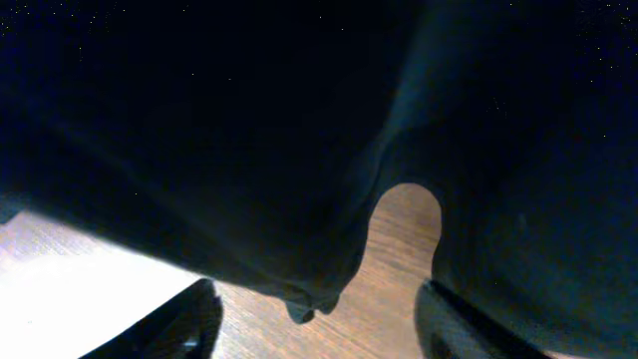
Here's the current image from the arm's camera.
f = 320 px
Out of point (x=207, y=341) and point (x=171, y=280), which is closer in?
=> Looks like point (x=207, y=341).
Out of point (x=76, y=252) and point (x=388, y=320), which is closer in?
=> Looks like point (x=388, y=320).
How far is point (x=402, y=319) from me, looking through this camera?
=> It's roughly 237 millimeters from the lens.
Quick one: depth of point (x=414, y=222)?
=> Depth: 257 millimeters.
Tell me if point (x=376, y=295) is beyond 100 millimeters from the camera.
=> Yep.
Can you measure point (x=376, y=295) to point (x=171, y=280)?
=> Roughly 175 millimeters.
